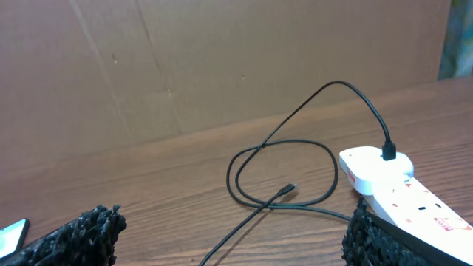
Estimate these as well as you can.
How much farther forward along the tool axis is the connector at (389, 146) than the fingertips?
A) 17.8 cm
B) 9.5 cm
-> A)
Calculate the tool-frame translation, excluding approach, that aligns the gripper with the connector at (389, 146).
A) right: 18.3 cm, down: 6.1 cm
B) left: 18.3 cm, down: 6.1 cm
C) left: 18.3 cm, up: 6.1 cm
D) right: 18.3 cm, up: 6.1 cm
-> A)
